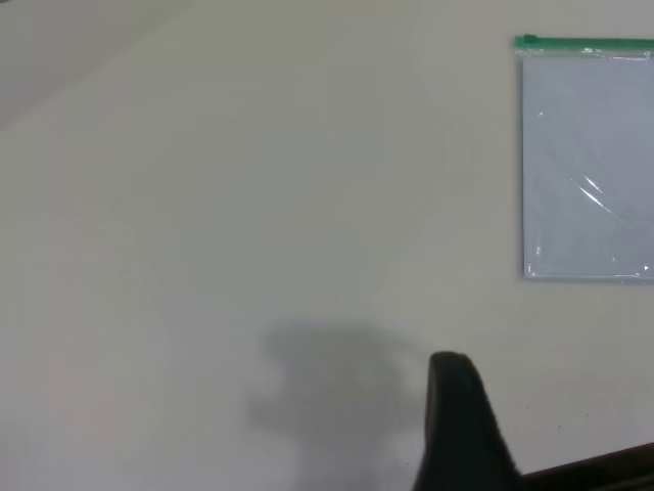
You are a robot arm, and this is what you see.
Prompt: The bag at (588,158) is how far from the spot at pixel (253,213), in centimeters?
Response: Estimated: 31.8 cm.

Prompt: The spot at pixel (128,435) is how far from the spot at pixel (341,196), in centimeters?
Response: Estimated: 29.9 cm.

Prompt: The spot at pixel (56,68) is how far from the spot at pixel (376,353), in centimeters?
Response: Estimated: 42.5 cm.

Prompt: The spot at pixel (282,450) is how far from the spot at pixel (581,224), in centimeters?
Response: Estimated: 34.5 cm.

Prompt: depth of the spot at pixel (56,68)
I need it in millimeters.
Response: Roughly 633 mm.

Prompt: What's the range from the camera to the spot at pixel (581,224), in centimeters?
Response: 58.1 cm or so.

